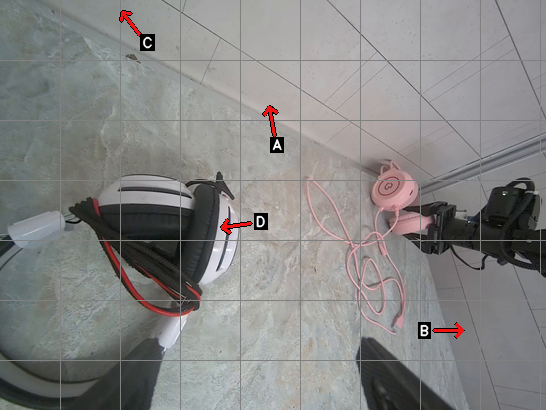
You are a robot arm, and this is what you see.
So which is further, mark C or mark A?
Mark A

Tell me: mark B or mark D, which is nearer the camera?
Mark D

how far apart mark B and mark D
83.5 centimeters

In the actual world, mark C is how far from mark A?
27.3 centimeters

